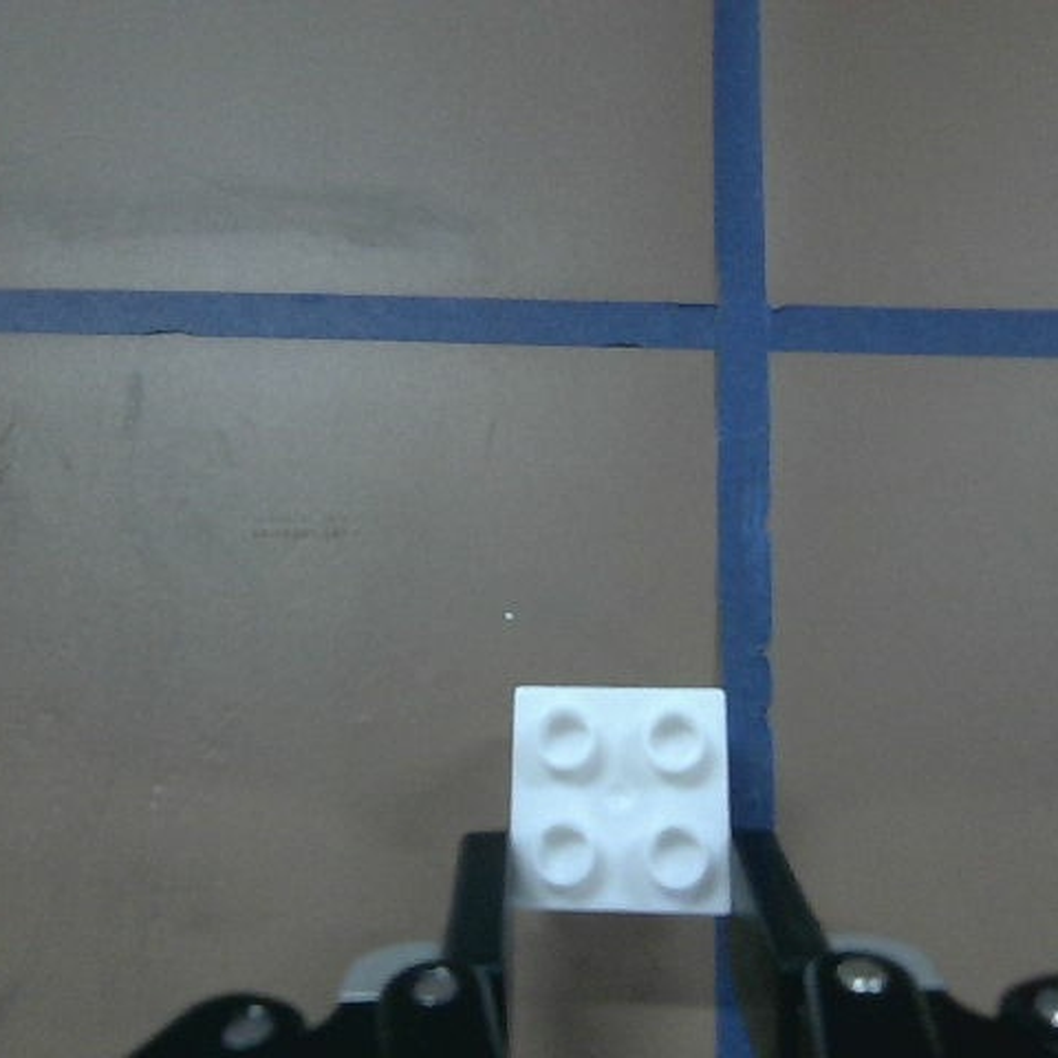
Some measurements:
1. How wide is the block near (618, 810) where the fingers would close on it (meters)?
About 0.03 m across.
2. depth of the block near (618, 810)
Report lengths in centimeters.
I'd say 15 cm.
